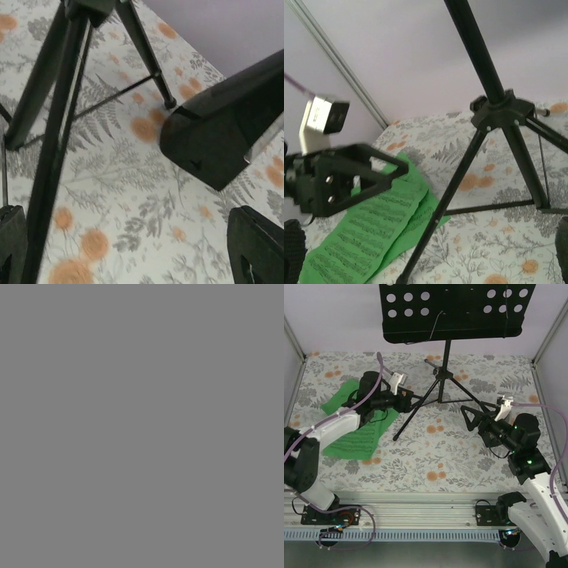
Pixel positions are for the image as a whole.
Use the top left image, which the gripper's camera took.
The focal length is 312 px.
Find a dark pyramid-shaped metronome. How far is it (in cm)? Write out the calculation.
Position in the image: (240, 115)
Edge pixels: (219, 82), (273, 137)
Size in pixels = √((273 − 219)² + (137 − 82)²) = 77 px
Real size ≈ 9.1 cm
Depth = focal length × real size ÷ size in pixels = 312 × 9.1 ÷ 77 = 36.9 cm
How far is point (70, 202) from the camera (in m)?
0.310
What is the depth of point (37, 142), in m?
0.333
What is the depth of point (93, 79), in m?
0.439
